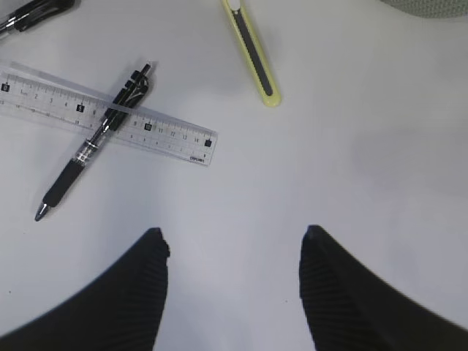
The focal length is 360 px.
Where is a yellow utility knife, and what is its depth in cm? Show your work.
Location: (249, 43)
Endpoints: (243, 55), (261, 47)
Apparent size = sqrt((261 - 243)^2 + (55 - 47)^2) = 20 px
Real size: about 1.6 cm
Depth = focal length * real size / apparent size = 360 * 1.6 / 20 = 28.8 cm
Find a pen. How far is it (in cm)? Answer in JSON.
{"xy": [132, 94], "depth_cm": 27.8}
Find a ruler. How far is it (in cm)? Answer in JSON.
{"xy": [33, 100], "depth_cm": 26.0}
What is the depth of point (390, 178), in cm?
32.3
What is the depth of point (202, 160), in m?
0.30
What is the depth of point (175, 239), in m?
0.30
